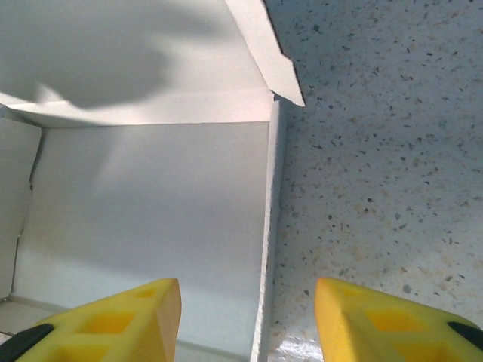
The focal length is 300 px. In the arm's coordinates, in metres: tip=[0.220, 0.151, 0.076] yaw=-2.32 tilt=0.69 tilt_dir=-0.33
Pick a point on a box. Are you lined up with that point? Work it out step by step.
Box: pixel (164, 192)
Spot straight below the gripper: (287, 268)
Error right in the picture: about -0.076 m
Error up in the picture: about 0.044 m
Picture right, in the arm's axes = (cos(yaw), sin(yaw)) = (cos(-2.32), sin(-2.32)) = (-0.681, -0.732)
Picture up, in the arm's axes = (-sin(yaw), cos(yaw)) = (0.732, -0.681)
Move = error right * picture right + error up * picture up = -0.076 * (-0.681, -0.732) + 0.044 * (0.732, -0.681) = (0.084, 0.026) m
Goal = tip + move = (0.220, 0.151) + (0.084, 0.026) = (0.304, 0.177) m
Length of the move = sqrt(0.084^2 + 0.026^2) = 0.088 m
Lined up (within 0.02 m)? 0.088 >= 0.02, so no
